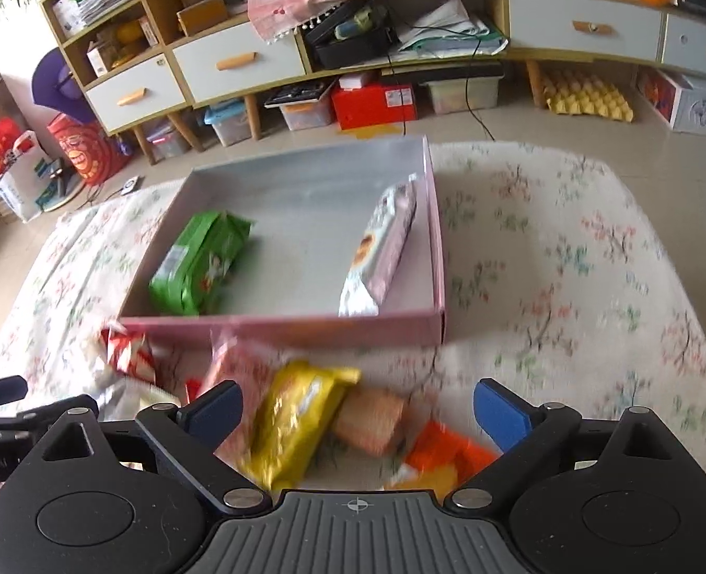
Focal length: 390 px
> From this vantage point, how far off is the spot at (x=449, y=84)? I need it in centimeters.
Close to 94.6 centimeters.
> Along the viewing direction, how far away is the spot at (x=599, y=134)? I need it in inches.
About 33.9 inches from the camera.
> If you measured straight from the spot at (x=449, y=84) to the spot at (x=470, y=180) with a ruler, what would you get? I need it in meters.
Best guess: 0.760 meters.
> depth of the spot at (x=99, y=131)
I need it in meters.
1.197 meters from the camera.
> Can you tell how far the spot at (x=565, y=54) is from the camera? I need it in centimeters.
Its depth is about 78.7 centimeters.
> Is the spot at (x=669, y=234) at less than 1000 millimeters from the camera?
Yes
